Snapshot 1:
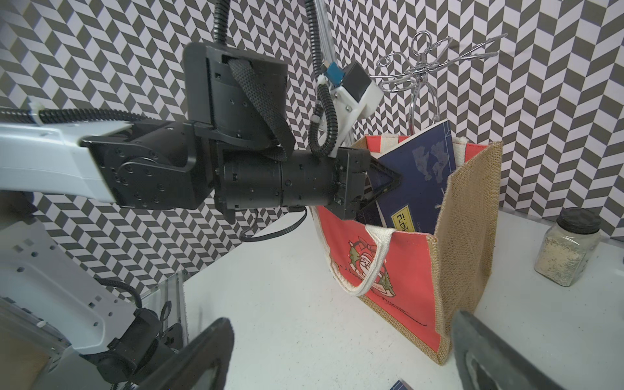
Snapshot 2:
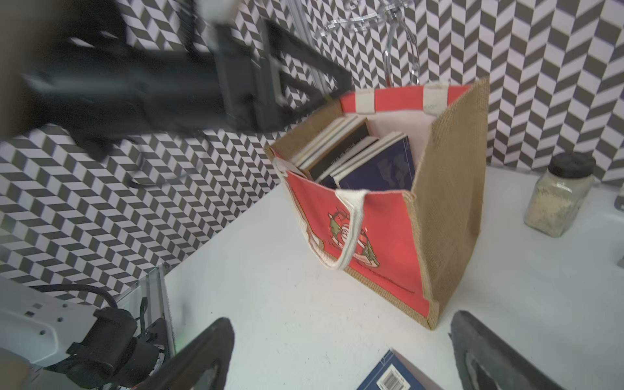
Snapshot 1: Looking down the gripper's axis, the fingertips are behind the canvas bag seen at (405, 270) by 13 centimetres.
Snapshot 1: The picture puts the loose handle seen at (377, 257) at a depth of 22 centimetres.
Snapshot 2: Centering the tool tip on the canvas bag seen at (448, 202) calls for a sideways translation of 13 centimetres to the right.
